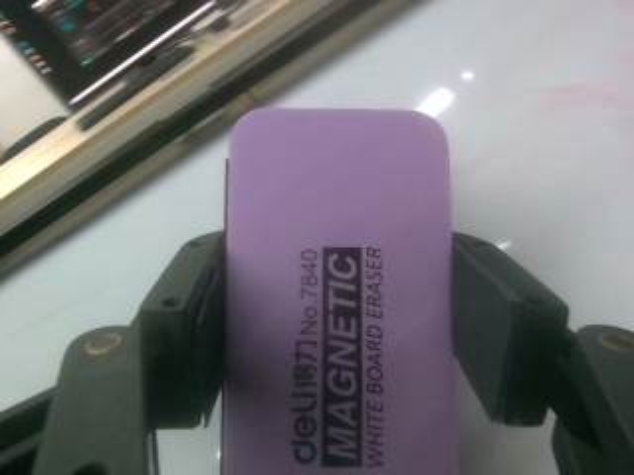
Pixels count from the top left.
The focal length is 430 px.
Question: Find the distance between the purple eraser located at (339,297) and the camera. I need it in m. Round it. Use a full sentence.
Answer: The range from the camera to the purple eraser located at (339,297) is 0.09 metres.

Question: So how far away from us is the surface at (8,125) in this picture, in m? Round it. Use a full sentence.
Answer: Measured from the camera, the surface at (8,125) is 3.77 metres away.

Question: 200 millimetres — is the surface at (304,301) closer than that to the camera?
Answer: yes

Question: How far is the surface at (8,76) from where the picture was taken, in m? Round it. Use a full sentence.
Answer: Measured from the camera, the surface at (8,76) is 3.58 metres away.

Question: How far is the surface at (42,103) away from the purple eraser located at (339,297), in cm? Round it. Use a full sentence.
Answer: The distance from the surface at (42,103) to the purple eraser located at (339,297) is 464 centimetres.

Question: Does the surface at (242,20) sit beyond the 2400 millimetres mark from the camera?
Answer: no

